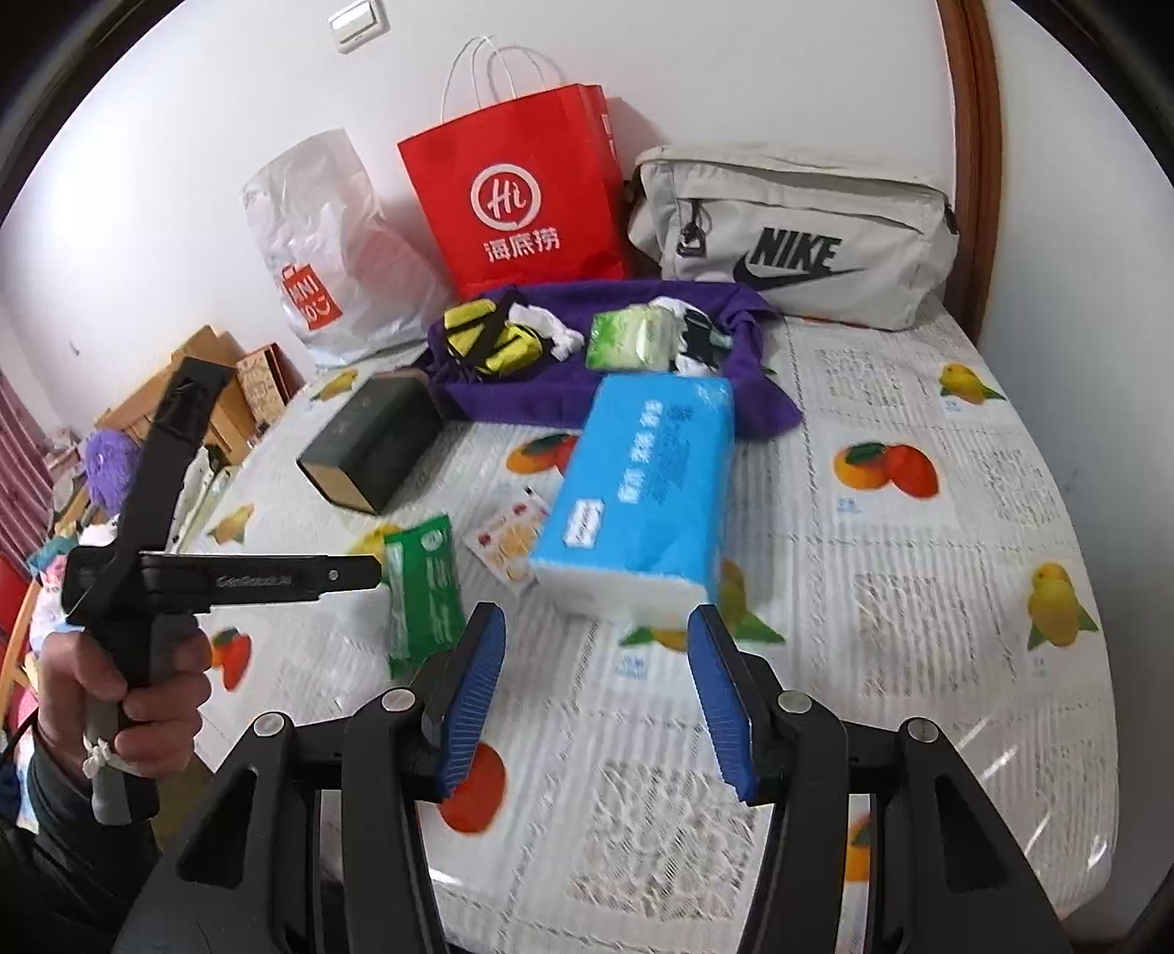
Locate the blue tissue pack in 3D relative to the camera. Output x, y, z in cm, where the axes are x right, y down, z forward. 2.3, -0.8, 23.1
